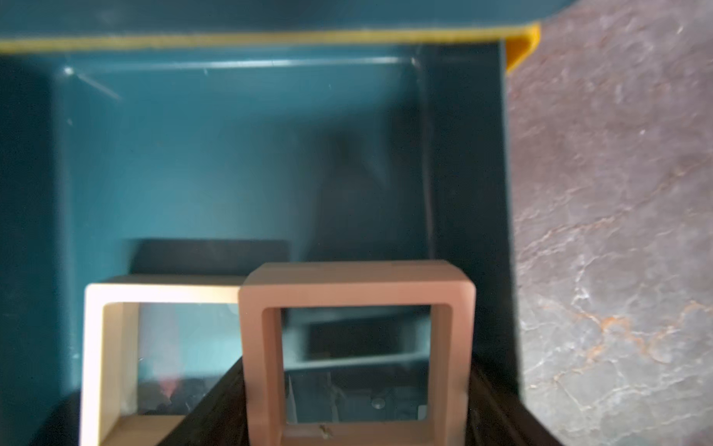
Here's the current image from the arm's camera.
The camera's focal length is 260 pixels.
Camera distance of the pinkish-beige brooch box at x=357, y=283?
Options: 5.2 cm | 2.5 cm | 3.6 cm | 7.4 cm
7.4 cm

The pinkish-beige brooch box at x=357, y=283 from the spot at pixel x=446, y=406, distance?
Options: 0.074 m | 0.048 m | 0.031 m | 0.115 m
0.048 m

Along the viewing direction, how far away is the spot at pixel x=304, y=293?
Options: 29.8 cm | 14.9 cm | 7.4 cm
7.4 cm

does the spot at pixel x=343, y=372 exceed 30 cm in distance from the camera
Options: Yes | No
No

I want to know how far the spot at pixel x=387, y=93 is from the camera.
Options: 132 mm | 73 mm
132 mm

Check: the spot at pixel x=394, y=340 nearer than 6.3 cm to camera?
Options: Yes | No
No

